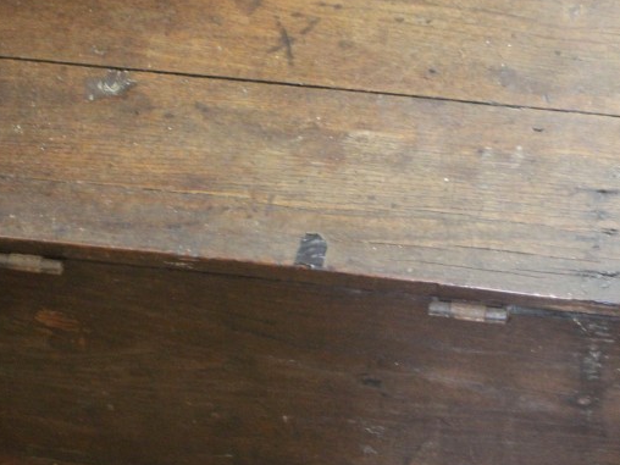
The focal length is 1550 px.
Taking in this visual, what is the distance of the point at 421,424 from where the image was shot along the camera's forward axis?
132 cm

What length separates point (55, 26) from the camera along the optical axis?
4.49 ft

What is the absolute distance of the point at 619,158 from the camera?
4.07ft

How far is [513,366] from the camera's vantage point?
4.07 feet

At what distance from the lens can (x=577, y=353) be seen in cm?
121

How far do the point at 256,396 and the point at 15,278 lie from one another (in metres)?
0.23

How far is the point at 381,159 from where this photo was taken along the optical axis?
1.25 metres

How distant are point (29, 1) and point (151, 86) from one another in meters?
0.16

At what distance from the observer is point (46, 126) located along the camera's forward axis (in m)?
1.29

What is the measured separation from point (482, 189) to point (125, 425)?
0.40 meters

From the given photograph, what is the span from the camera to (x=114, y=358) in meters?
1.32

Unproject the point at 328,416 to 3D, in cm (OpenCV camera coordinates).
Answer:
(2, 16, 133)

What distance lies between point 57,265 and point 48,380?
16 cm

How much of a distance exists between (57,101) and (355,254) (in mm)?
304

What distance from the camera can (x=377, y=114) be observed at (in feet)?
4.21

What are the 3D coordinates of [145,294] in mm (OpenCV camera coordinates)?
(-133, 50, 1253)

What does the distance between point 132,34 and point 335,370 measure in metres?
0.35

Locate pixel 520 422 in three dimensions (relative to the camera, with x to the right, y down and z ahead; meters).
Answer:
(0.18, 0.16, 1.29)
